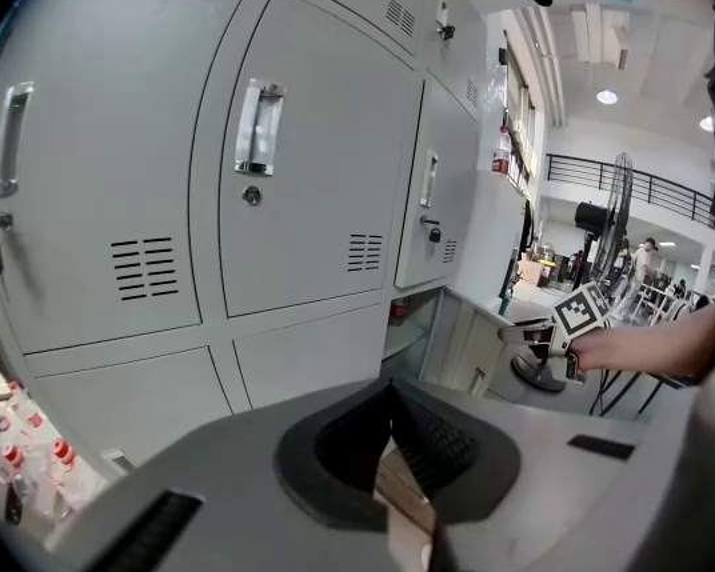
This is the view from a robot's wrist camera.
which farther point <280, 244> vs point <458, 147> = point <458, 147>
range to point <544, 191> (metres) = 3.425
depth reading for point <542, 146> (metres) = 2.911
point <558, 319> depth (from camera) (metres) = 0.223
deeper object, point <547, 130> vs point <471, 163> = point <547, 130>
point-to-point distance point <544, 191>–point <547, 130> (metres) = 1.652
